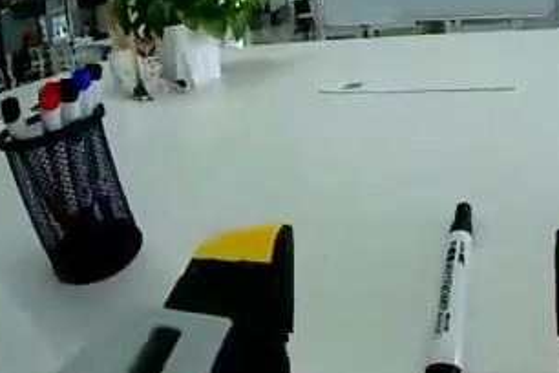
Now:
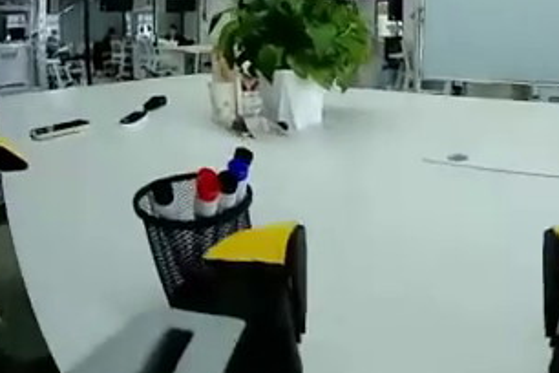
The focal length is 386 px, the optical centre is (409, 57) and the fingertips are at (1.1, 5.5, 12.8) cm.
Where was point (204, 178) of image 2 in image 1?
[50, 93]
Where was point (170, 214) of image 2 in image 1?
[21, 133]
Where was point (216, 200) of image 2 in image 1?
[58, 109]
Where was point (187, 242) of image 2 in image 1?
[41, 161]
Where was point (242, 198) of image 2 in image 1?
[90, 109]
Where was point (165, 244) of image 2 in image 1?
[24, 171]
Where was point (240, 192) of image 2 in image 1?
[85, 103]
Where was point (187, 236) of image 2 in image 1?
[39, 154]
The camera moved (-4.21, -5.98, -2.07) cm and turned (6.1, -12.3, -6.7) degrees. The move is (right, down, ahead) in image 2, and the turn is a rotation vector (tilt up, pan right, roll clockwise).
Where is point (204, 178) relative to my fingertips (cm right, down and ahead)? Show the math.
Match in image 1: (50, 93)
Lens distortion: too large to triangulate
Depth ≈ 19.6 cm
Right of the camera ≈ -12.1 cm
Down from the camera ≈ 7.2 cm
From the fingertips = (right, down, depth) − fingertips = (-12.1, 7.2, 19.6) − (1.1, 5.5, 12.8) = (-13.2, 1.7, 6.8) cm
Between the fingers? no
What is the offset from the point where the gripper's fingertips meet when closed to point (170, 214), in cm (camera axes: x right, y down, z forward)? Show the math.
Match in image 1: (21, 133)
Lens distortion: too large to triangulate
Depth ≈ 18.0 cm
Right of the camera ≈ -14.0 cm
Down from the camera ≈ 9.2 cm
From the fingertips = (right, down, depth) − fingertips = (-14.0, 9.2, 18.0) − (1.1, 5.5, 12.8) = (-15.1, 3.7, 5.2) cm
Between the fingers? no
